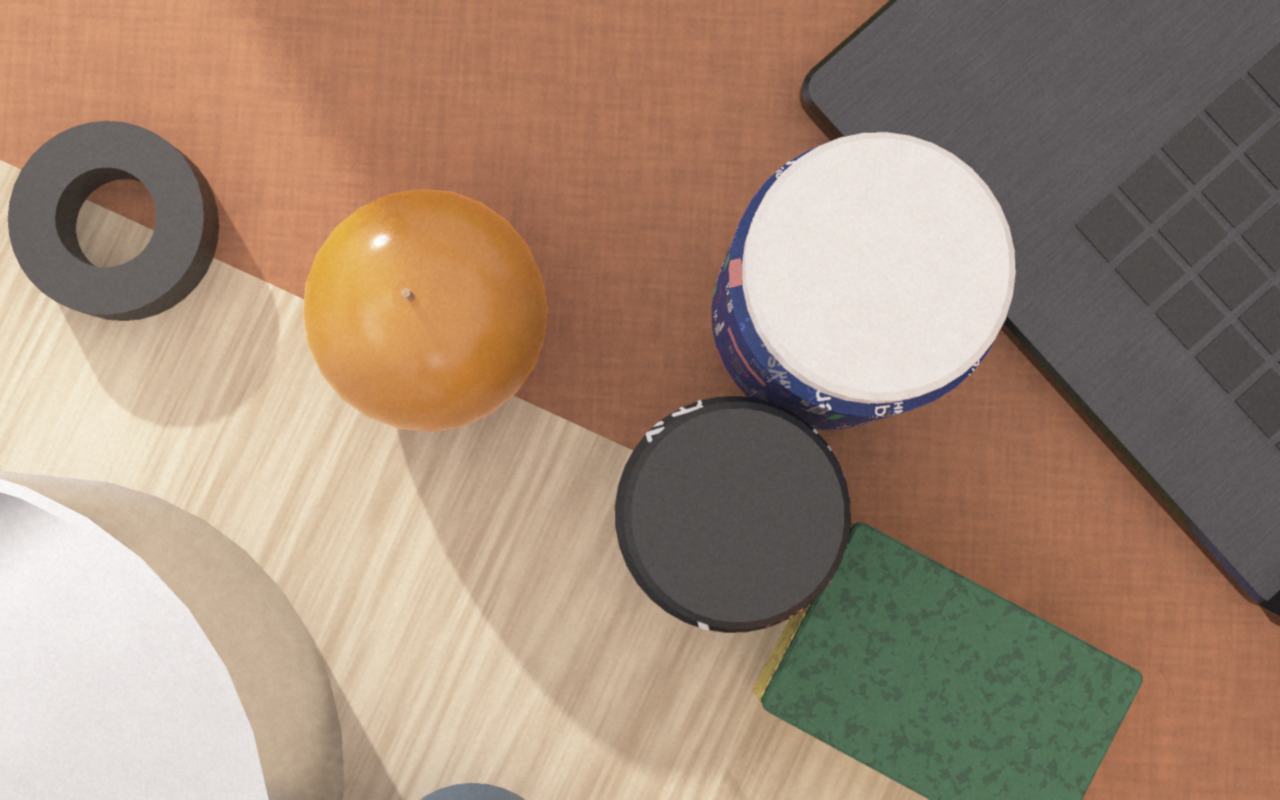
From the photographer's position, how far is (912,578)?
18.60 inches

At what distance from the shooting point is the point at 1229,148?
505 mm

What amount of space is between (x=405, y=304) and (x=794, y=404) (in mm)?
114

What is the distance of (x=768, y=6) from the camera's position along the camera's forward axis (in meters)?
0.519

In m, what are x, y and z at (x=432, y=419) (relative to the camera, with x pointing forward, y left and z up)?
(0.462, 0.061, -0.006)

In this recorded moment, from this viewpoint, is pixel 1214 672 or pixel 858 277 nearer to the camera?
pixel 858 277

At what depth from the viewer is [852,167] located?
39.7 centimetres

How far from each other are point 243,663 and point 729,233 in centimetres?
21.1

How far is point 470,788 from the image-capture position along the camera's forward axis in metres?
0.493

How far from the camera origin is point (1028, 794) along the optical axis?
1.538ft

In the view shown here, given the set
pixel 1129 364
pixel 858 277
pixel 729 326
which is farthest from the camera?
pixel 1129 364

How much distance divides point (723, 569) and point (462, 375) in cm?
9.9

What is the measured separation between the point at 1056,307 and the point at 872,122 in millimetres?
84

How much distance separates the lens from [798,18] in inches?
20.44

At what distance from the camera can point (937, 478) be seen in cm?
51.0

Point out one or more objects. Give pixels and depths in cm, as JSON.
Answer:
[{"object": "jar", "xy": [732, 514], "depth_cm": 41.0}]

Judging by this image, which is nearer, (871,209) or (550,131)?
(871,209)

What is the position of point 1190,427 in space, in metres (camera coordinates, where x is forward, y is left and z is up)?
(0.500, -0.177, -0.009)
